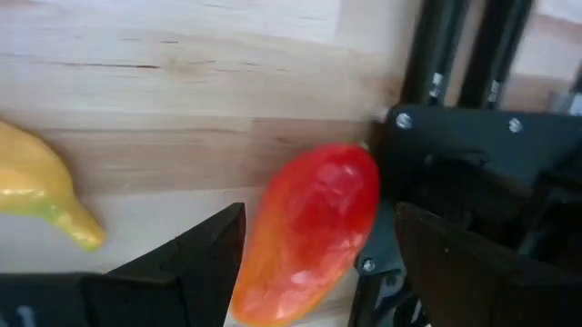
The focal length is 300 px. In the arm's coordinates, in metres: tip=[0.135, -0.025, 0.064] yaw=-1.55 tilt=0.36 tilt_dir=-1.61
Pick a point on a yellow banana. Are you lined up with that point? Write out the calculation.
Yellow banana: at (37, 194)
Going straight down, the gripper lands at: (264, 149)
Error right in the picture ~ -0.108 m
Error up in the picture ~ -0.002 m
Picture right, in the arm's axes = (cos(yaw), sin(yaw)) = (cos(-1.55), sin(-1.55)) = (0.021, -1.000)
Picture up, in the arm's axes = (-sin(yaw), cos(yaw)) = (1.000, 0.021)
Move = error right * picture right + error up * picture up = -0.108 * (0.021, -1.000) + (-0.002) * (1.000, 0.021) = (-0.004, 0.108) m
New position = tip + move = (0.135, -0.025) + (-0.004, 0.108) = (0.131, 0.083) m
Length of the move = sqrt((-0.004)**2 + 0.108**2) = 0.108 m
Lined up (within 0.02 m)? 0.108 >= 0.02, so no
